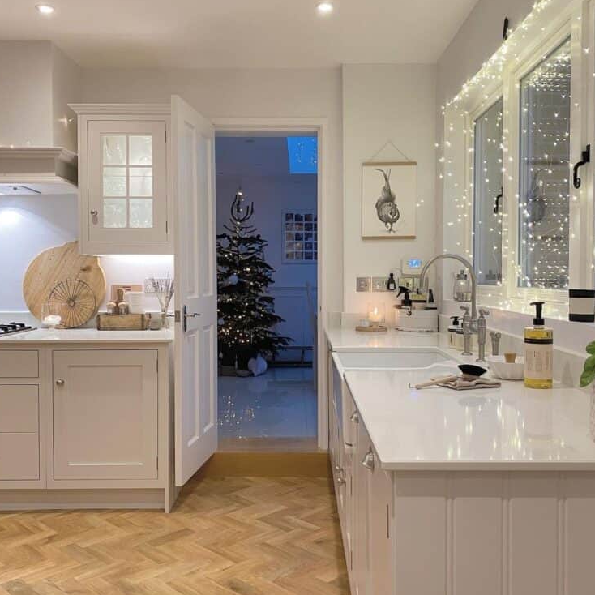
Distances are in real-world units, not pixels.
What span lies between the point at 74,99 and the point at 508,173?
2.54 metres

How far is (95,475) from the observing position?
10.5ft

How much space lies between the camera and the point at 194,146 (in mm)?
3379

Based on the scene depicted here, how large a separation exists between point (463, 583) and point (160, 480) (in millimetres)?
2355

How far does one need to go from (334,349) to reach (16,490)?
1884 millimetres

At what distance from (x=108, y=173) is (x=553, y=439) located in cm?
290

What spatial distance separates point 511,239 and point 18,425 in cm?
262

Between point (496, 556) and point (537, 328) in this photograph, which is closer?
point (496, 556)

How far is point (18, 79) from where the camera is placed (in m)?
3.32

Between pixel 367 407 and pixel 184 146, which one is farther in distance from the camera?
pixel 184 146

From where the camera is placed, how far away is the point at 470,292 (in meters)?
3.18

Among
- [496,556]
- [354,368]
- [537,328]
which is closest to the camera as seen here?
[496,556]

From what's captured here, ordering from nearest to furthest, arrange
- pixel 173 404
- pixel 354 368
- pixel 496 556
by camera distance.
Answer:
pixel 496 556, pixel 354 368, pixel 173 404

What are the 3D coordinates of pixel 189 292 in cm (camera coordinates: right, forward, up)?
(-58, 330, 3)

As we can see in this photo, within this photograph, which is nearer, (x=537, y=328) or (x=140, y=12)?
(x=537, y=328)

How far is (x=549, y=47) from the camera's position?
2364mm

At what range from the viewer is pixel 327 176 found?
147 inches

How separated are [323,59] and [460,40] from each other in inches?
32.2

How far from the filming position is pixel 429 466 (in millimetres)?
1083

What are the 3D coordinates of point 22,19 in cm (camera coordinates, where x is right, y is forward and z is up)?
(-137, 303, 138)

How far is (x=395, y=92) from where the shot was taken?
3.67 meters

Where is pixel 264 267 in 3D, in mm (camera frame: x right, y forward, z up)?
(-372, 6910, 336)

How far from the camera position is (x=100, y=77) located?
373 centimetres
